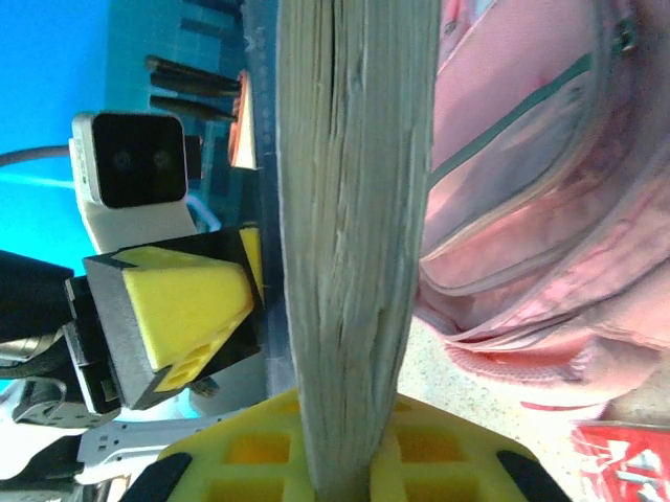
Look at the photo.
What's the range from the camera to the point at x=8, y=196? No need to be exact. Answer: About 61 cm
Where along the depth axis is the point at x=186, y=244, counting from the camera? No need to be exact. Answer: About 19 cm
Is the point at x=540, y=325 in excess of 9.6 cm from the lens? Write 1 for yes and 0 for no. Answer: 1
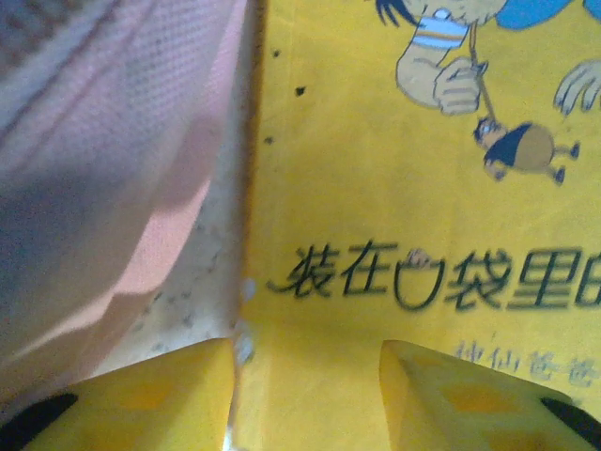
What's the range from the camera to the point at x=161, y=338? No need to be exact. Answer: About 10 cm
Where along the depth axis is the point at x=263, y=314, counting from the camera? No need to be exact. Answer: About 11 cm
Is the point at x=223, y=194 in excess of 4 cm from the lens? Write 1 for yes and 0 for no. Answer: 1
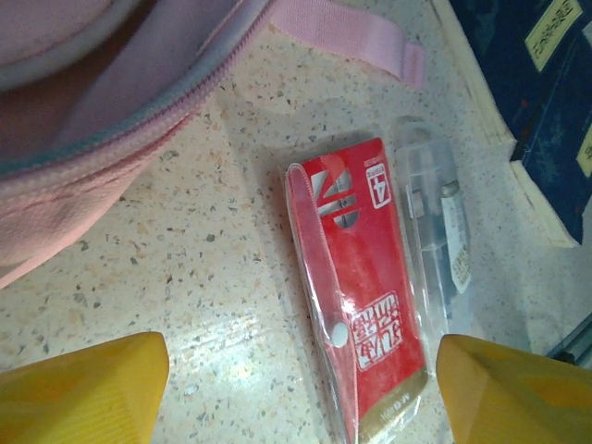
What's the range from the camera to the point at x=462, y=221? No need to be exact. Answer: About 23 cm
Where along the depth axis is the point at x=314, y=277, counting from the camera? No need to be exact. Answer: About 17 cm
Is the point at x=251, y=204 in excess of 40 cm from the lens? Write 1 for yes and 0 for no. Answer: 0
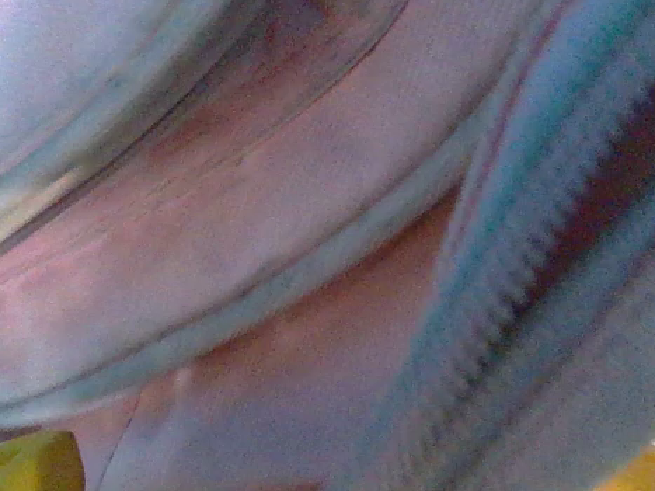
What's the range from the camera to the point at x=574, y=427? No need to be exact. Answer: About 7 cm
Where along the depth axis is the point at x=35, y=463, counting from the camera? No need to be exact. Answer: About 8 cm
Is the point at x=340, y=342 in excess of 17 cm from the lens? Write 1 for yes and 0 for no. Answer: 0
